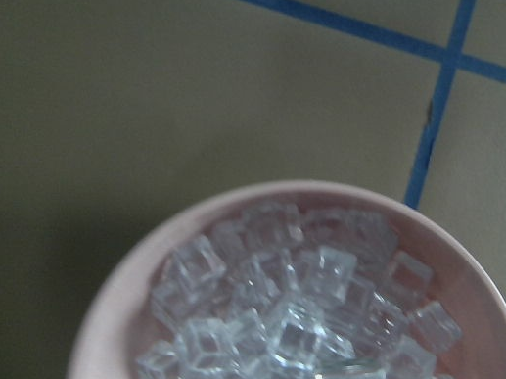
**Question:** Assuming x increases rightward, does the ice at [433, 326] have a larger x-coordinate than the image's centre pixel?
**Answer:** yes

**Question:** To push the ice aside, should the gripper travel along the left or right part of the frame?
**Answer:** right

